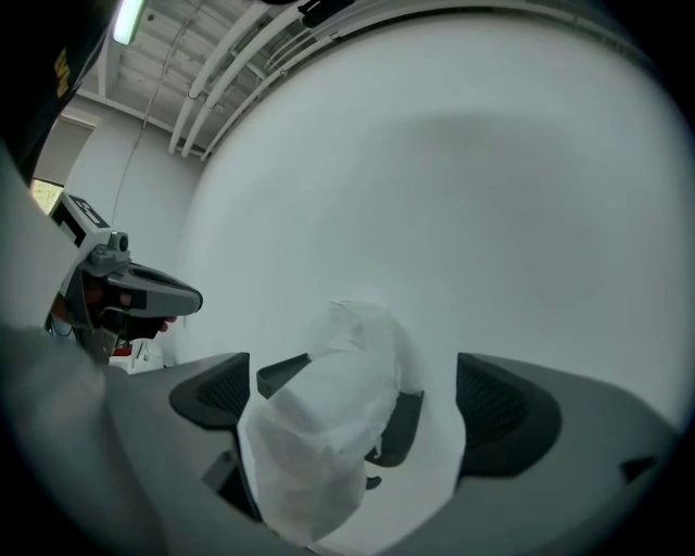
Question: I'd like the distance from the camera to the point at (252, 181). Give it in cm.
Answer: 42.2

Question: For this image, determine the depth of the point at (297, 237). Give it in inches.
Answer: 10.7

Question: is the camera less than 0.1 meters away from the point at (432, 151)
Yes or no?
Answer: no

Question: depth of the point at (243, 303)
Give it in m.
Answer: 0.336

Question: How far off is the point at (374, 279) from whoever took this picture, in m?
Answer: 0.194

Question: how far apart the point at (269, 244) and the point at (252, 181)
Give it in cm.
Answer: 28.5

